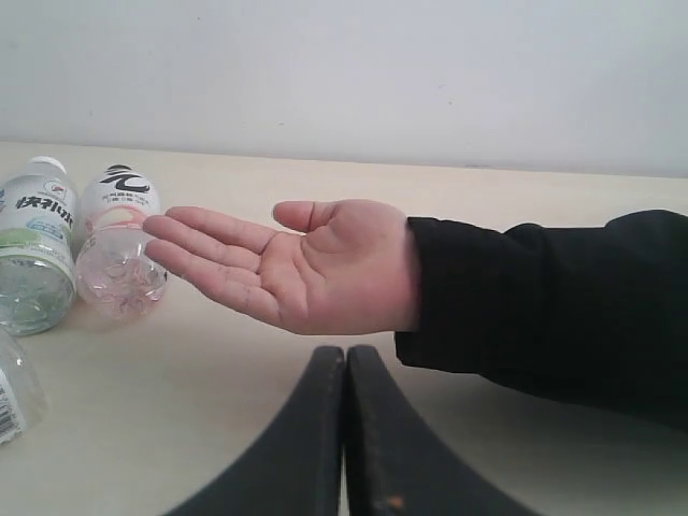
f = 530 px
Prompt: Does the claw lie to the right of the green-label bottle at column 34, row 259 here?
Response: Yes

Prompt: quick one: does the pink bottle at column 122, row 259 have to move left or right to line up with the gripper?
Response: Right

